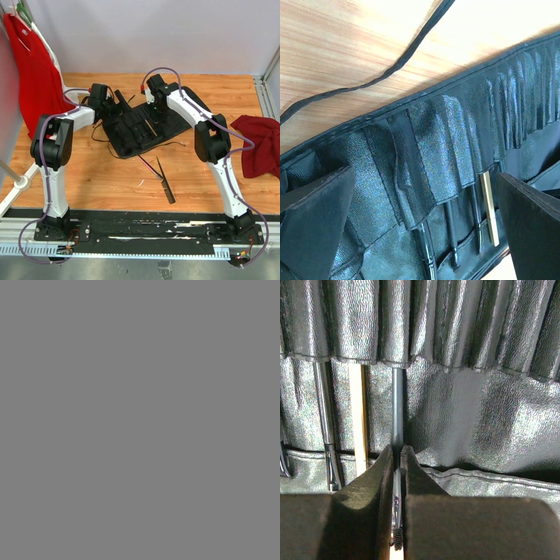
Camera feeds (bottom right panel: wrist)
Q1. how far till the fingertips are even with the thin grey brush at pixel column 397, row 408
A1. 0.8 centimeters

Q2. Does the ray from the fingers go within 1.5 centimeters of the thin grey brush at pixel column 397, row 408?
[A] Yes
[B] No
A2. B

